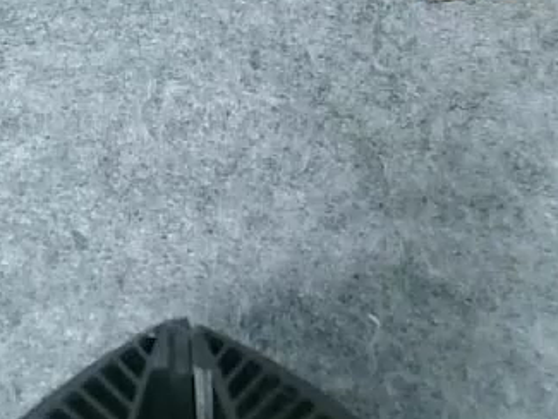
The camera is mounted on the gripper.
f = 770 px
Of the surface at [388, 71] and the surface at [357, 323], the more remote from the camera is the surface at [388, 71].
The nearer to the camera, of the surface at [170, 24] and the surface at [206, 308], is the surface at [206, 308].
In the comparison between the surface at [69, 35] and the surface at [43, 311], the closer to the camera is the surface at [43, 311].
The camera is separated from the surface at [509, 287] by 182 mm.
